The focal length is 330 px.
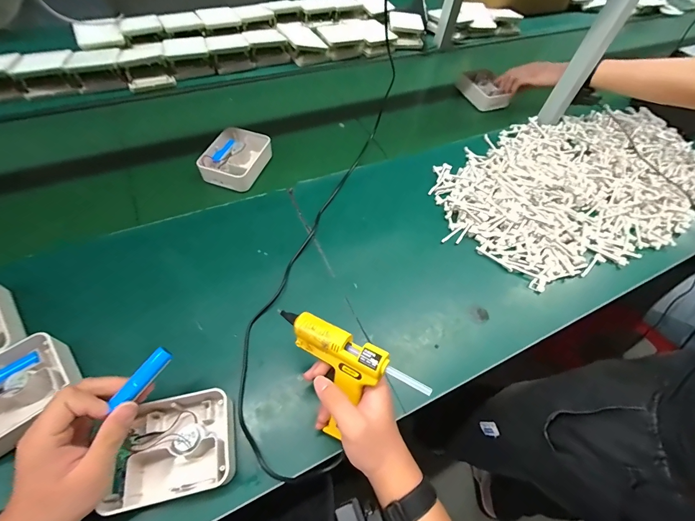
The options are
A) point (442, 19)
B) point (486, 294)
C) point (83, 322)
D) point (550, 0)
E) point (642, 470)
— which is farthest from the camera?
point (550, 0)

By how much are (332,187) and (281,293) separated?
0.245 m

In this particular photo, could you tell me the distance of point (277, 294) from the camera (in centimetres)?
49.4

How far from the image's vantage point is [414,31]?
100.6 centimetres

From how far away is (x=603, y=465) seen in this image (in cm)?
38.5

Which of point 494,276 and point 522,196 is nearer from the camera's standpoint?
point 494,276

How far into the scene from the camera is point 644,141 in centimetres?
78.1

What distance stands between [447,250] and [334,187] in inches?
9.50

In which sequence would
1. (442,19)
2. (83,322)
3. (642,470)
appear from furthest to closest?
(442,19) > (83,322) > (642,470)

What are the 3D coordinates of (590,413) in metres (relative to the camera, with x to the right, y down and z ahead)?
(0.305, 0.192, 0.412)

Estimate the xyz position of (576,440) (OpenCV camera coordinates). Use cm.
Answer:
(29.5, 23.3, 42.4)

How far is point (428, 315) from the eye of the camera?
520 mm

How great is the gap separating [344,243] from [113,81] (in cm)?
63.5

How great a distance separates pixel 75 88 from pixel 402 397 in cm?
89.3

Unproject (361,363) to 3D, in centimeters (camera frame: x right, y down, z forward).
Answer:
(1.5, 10.9, 34.7)

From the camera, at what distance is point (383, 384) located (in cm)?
36.9

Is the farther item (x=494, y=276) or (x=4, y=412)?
(x=494, y=276)

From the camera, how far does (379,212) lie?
61.6cm

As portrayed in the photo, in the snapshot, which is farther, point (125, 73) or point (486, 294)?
point (125, 73)

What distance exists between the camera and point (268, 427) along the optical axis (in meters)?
0.419

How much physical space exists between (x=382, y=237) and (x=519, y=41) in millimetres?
1045

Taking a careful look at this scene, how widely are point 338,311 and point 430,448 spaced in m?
0.754

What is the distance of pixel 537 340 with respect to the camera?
502 millimetres
